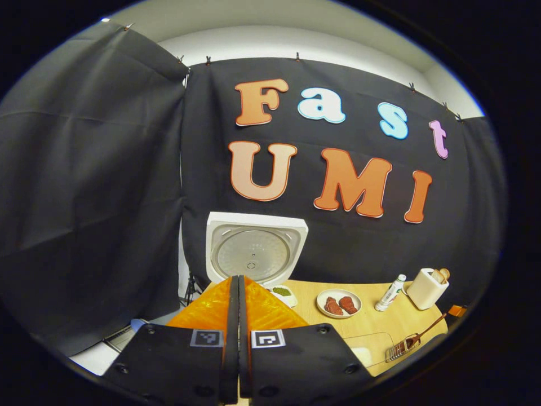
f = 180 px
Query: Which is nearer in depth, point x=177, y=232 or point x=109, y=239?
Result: point x=109, y=239
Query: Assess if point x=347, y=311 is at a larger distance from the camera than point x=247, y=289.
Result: yes
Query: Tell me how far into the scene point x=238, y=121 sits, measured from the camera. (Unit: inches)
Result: 33 inches
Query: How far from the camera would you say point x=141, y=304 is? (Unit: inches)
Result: 24 inches
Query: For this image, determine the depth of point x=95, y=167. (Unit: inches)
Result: 14 inches
